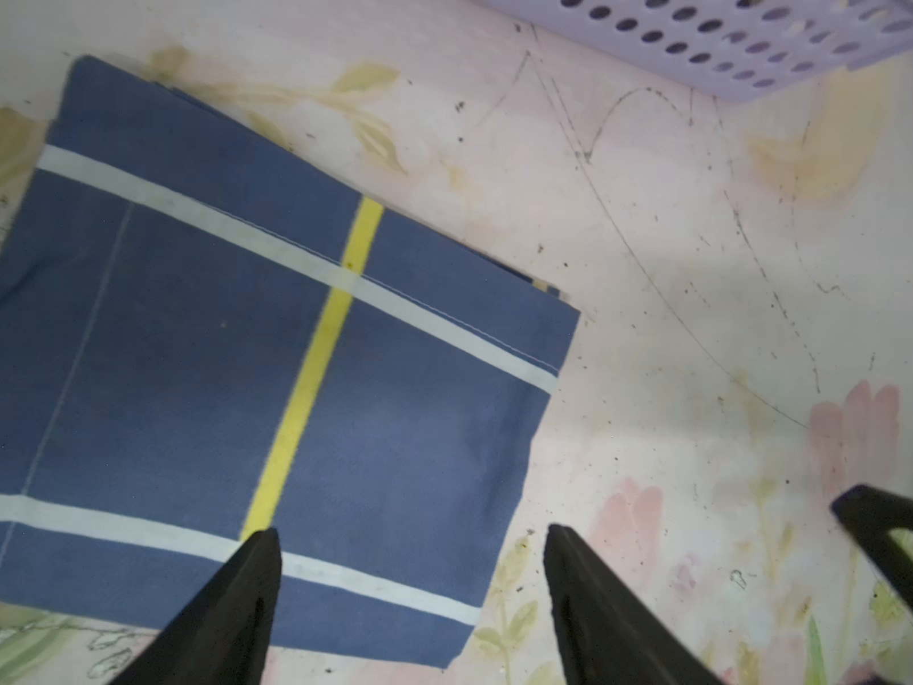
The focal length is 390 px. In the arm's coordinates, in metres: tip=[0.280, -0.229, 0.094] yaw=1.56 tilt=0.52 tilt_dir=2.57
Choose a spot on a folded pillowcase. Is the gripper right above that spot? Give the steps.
Folded pillowcase: pixel (205, 366)
Where the gripper would land: (365, 457)
Gap right in the image ≈ -0.058 m
Gap up in the image ≈ 0.038 m
Image right, in the arm's axes = (cos(yaw), sin(yaw)) = (cos(1.56), sin(1.56)) = (0.011, 1.000)
Image up, in the arm's axes = (-sin(yaw), cos(yaw)) = (-1.000, 0.011)
Move = gap right · image right + gap up · image up = -0.058 · (0.011, 1.000) + 0.038 · (-1.000, 0.011) = (-0.039, -0.058) m
Target = tip + move = (0.280, -0.229) + (-0.039, -0.058) = (0.241, -0.287) m
Distance to move = √((-0.039)² + (-0.058)²) = 0.070 m
Lined up (within 0.02 m)? 0.070 ≥ 0.02, so no
